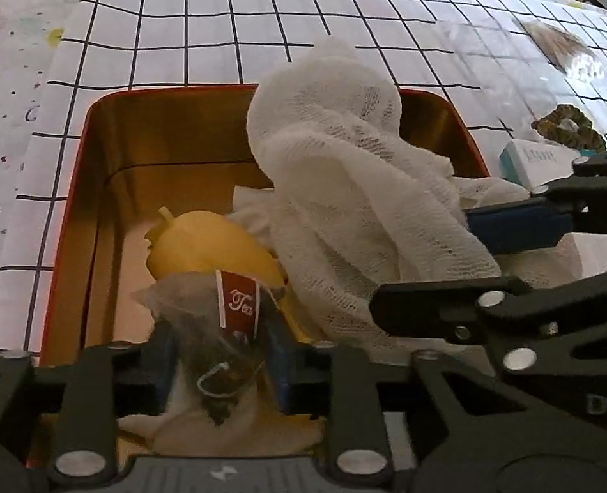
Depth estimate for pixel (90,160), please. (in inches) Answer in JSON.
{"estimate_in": 7.6}
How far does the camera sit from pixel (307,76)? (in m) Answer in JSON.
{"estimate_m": 0.184}
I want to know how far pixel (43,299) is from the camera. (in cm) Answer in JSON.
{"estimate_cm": 20.2}
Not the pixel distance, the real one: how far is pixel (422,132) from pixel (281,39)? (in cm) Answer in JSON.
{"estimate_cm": 16.2}
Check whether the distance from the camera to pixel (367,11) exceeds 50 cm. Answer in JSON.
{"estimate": false}
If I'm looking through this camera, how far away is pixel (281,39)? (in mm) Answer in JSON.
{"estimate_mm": 346}
